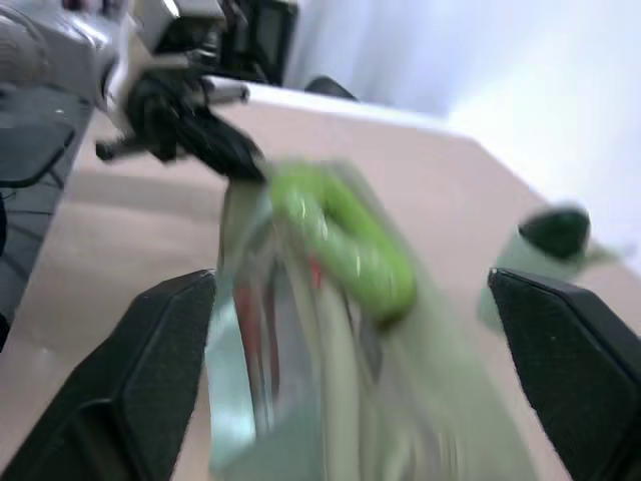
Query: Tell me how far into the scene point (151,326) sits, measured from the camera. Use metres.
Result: 0.069 m
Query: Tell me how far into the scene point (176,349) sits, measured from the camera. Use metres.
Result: 0.075 m
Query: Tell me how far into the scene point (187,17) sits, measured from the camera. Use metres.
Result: 0.234 m
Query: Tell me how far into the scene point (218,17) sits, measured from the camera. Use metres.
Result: 0.245 m
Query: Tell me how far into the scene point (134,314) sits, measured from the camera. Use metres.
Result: 0.074 m
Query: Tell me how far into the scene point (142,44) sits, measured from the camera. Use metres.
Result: 0.237 m
